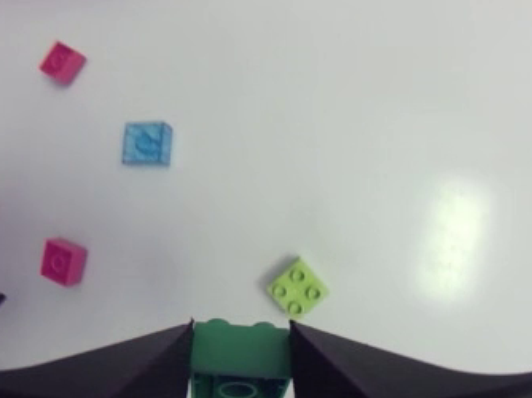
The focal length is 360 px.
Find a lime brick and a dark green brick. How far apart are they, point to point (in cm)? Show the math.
Lime brick: at (298, 288), depth ≈ 24.2 cm
Dark green brick: at (234, 373), depth ≈ 10.1 cm
Gap in the image plane ≈ 3.9 cm
Depth gap = 24.2 − 10.1 = 14.1 cm
Straight-line distance = √(gap in the image plane² + depth gap²) = √(3.9² + 14.1²) = 14.6 cm
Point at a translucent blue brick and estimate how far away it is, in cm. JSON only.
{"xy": [148, 142], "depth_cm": 25.1}
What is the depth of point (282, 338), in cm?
10.6
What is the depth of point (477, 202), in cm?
23.6
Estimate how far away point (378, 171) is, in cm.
24.8
